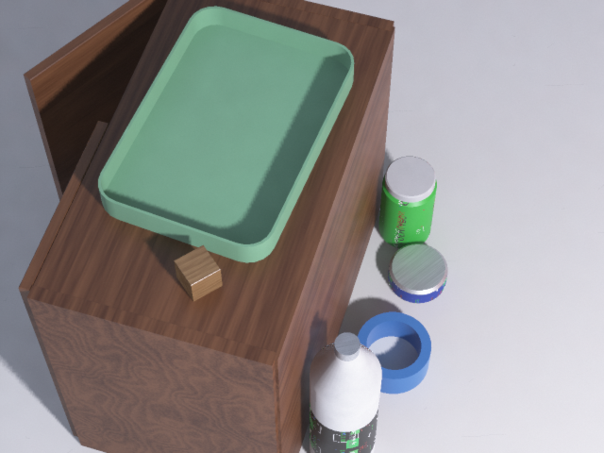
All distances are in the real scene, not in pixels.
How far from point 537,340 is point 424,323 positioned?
16.2 cm

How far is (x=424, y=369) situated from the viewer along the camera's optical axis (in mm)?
1873

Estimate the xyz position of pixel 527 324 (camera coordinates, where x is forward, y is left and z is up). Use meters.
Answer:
(1.949, -0.323, -0.140)

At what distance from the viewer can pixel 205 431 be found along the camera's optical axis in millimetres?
1672

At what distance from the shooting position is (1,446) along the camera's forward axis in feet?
6.082

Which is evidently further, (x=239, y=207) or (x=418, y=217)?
(x=418, y=217)

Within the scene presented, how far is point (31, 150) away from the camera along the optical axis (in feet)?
6.933

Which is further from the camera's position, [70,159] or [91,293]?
[70,159]

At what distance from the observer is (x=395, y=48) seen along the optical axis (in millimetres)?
2216

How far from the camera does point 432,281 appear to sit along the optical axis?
6.385 feet

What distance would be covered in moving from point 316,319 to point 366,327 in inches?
9.04

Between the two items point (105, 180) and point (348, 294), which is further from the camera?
point (348, 294)

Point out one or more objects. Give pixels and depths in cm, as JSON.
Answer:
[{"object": "cube", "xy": [198, 273], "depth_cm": 147.2}, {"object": "can", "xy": [417, 273], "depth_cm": 195.4}]

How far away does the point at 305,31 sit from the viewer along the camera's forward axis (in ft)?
5.566

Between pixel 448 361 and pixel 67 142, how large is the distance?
61.2cm

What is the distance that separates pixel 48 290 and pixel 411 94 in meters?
0.851

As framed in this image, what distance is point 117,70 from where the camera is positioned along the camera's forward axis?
1.781 metres

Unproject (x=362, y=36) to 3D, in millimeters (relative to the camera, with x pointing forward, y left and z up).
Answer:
(1692, -76, 237)
